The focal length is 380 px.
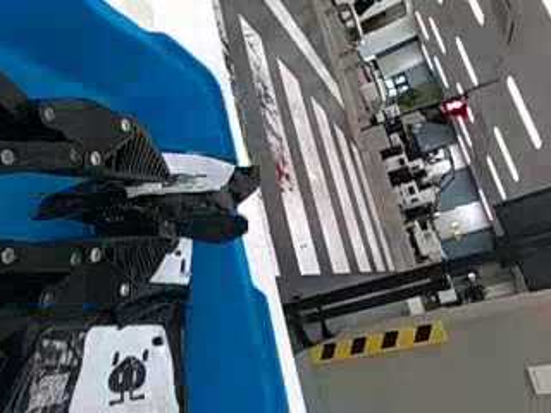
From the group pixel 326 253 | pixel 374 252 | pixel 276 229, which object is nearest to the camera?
pixel 276 229

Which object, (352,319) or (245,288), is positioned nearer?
(245,288)

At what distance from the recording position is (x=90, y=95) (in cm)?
30.4

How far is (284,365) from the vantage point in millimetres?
427

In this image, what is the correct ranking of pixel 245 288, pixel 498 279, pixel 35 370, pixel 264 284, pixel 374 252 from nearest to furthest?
pixel 35 370, pixel 245 288, pixel 264 284, pixel 374 252, pixel 498 279

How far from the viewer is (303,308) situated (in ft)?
5.125

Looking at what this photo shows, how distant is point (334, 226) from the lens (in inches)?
144.91

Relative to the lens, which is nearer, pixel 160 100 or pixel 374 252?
pixel 160 100

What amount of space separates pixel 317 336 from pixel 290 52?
326.4 cm

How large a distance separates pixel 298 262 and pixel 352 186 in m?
2.647

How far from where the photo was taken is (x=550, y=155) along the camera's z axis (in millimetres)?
5195

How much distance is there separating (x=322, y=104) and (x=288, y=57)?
1055mm

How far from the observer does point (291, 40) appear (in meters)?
4.605

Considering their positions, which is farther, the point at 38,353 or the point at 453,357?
the point at 453,357

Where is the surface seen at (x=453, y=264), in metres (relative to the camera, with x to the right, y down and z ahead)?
(0.645, 0.209, 1.327)

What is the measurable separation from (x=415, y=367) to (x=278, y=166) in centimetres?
161.5

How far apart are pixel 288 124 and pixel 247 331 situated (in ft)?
10.494

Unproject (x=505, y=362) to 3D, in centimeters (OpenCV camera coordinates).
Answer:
(115.2, 78.2, 182.3)

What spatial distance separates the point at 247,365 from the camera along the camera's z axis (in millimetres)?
274

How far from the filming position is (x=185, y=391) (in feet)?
0.843

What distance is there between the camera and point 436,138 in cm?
880.7

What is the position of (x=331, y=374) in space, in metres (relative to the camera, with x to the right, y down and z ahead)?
(0.333, 0.998, 2.206)

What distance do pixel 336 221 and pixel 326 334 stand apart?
4.712ft
